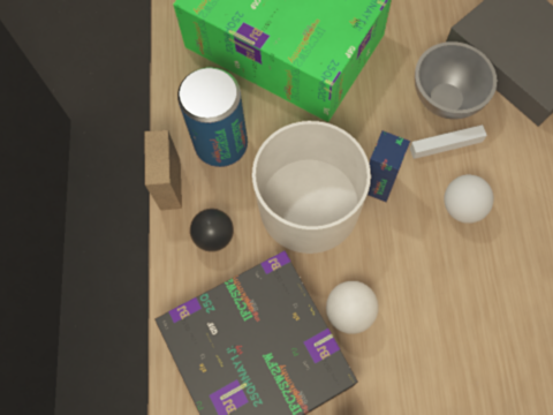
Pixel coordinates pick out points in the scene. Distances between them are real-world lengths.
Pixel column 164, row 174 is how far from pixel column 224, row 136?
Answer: 7.7cm.
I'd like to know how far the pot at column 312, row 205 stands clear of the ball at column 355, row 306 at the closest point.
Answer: 4.8cm.
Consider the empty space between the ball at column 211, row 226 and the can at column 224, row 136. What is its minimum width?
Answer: 6.2cm.
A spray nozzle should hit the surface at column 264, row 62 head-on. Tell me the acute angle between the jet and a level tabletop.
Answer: 0 deg.
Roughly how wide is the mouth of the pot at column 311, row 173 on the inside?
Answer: 11.8cm.
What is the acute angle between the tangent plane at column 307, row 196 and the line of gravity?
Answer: 90 deg.
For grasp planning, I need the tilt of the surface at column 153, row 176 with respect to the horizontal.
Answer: 1 deg.
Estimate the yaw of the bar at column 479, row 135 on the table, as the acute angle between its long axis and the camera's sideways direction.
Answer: 14 deg.
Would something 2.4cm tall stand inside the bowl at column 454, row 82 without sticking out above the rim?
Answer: Yes.
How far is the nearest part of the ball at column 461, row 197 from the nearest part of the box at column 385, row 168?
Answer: 5.9cm.
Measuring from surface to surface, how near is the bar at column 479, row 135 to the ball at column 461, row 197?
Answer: 4.9cm.
